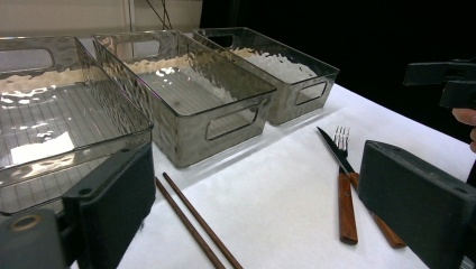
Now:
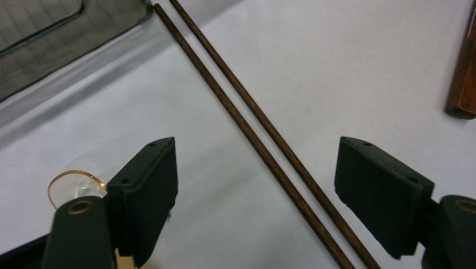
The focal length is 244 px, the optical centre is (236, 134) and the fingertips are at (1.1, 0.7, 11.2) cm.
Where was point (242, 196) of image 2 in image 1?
out of view
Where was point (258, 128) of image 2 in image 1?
[219, 254]
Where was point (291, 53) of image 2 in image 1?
[239, 206]
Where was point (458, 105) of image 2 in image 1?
[344, 235]
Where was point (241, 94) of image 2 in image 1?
[208, 231]
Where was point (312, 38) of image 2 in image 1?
[251, 198]
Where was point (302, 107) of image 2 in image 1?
[249, 239]
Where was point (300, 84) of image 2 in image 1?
[246, 225]
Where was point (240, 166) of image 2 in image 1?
out of view
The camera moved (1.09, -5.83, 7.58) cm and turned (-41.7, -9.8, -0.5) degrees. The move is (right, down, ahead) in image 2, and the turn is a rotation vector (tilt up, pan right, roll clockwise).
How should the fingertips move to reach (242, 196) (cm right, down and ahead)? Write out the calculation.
In image 1: out of view, so can't triangulate
Depth: about 14.4 cm
Right of the camera = (x - centre x) * depth / focal length = (242 - 236) * 14.4 / 244 = 0.4 cm
Down from the camera = (y - centre y) * depth / focal length = (196 - 134) * 14.4 / 244 = 3.7 cm
Offset = (right, down, depth) - fingertips = (0.4, 3.7, 14.4) - (1.1, 0.7, 11.2) = (-0.7, 3.0, 3.2) cm
Between the fingers? no
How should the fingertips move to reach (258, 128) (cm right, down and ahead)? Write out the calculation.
In image 1: (219, 254)
Lens distortion: small
Corrected for the turn = (219, 254) rotated by (41.7, 9.8, 0.5) degrees = (262, 66)
Shift in y = 66 - 128 = -62 px
Pixels from centre = 66 - 134 = -68 px
Depth = (focal length * move down - pixels from centre * move ahead) / shift = (244 * (-5.83) - (-68) * 7.58) / (-62) = (-1422.52 - (-515.44)) / (-62) = -907.08 / (-62) = 14.6 cm
Right of the camera = (x - centre x) * depth / focal length = (258 - 236) * 14.6 / 244 = 1.3 cm
Down from the camera = (y - centre y) * depth / focal length = (128 - 134) * 14.6 / 244 = -0.4 cm
Offset = (right, down, depth) - fingertips = (1.3, -0.4, 14.6) - (1.1, 0.7, 11.2) = (0.2, -1.1, 3.4) cm
Between the fingers? no
